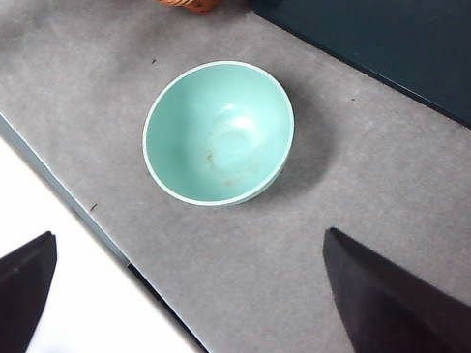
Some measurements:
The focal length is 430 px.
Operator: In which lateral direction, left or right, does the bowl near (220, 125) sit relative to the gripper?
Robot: From what I can see, right.
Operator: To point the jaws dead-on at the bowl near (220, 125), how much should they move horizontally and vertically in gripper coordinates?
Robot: Move the gripper 2.6 centimetres right and 5.8 centimetres down.
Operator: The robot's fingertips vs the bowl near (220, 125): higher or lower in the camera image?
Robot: The robot's fingertips are lower in the camera image.
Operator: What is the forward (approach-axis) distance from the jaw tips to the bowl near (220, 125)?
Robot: Approx. 26.4 centimetres.
